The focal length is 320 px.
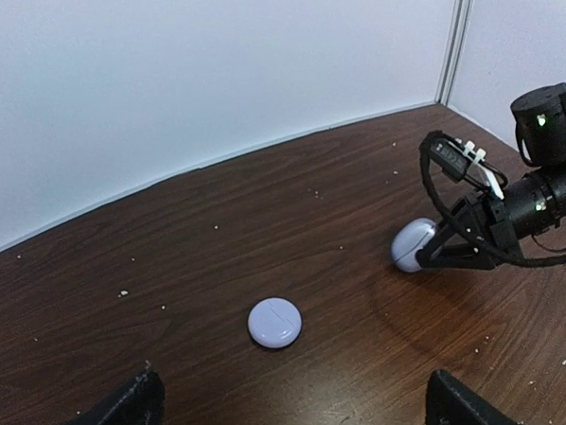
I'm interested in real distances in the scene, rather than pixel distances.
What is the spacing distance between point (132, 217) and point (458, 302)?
1.399 feet

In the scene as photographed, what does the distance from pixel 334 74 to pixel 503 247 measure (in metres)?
0.419

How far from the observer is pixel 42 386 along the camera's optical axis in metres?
0.231

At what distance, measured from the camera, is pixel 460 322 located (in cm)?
28.5

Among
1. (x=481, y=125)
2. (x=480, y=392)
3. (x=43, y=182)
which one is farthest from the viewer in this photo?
(x=481, y=125)

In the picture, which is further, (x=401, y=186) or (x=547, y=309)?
(x=401, y=186)

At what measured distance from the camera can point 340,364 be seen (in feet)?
0.863

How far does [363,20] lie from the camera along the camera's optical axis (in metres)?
0.489

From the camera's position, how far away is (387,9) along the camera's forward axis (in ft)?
1.627

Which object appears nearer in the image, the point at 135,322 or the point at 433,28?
the point at 135,322

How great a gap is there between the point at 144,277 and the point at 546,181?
1.418 feet

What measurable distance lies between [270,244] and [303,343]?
0.128 metres

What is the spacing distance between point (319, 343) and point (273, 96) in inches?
15.21

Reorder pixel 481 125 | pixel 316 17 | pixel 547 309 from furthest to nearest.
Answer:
pixel 481 125, pixel 316 17, pixel 547 309

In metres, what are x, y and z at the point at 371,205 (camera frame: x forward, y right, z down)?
(0.417, 0.119, -0.009)

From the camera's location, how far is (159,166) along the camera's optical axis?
1.541 feet

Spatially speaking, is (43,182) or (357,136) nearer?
(43,182)

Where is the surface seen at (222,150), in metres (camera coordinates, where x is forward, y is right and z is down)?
(0.513, -0.099, -0.101)

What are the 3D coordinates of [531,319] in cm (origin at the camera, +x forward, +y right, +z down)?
(27.6, 28.7, 12.0)

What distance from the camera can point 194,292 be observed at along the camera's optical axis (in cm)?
32.4

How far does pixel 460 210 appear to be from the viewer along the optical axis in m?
0.274

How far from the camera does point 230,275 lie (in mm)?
338

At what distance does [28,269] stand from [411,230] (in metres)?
0.495
